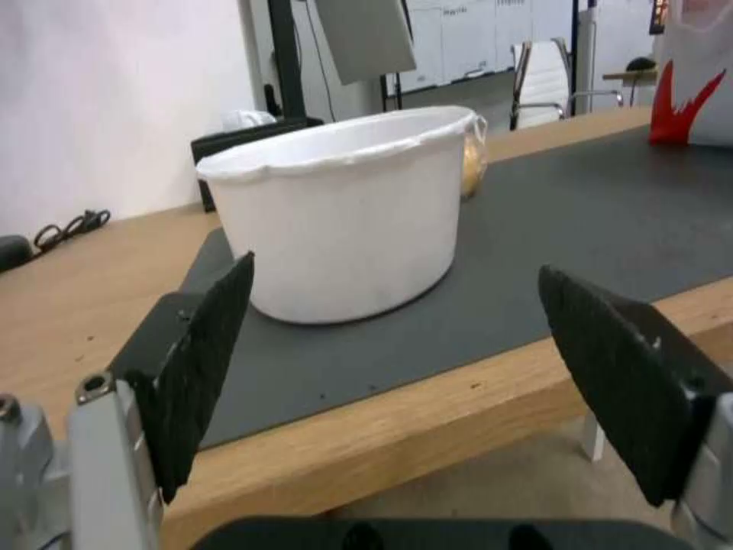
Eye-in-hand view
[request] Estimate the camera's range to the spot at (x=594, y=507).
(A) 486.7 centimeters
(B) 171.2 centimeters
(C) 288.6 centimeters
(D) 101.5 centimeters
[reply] D
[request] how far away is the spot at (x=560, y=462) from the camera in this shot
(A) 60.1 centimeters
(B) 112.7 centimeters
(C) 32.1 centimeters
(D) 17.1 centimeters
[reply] B
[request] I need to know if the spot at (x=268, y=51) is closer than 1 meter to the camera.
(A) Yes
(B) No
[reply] B
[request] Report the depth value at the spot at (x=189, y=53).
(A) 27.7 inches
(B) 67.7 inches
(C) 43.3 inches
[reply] A
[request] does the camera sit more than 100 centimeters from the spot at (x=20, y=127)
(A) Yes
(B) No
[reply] B
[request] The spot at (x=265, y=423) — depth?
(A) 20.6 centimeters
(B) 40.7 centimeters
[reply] A
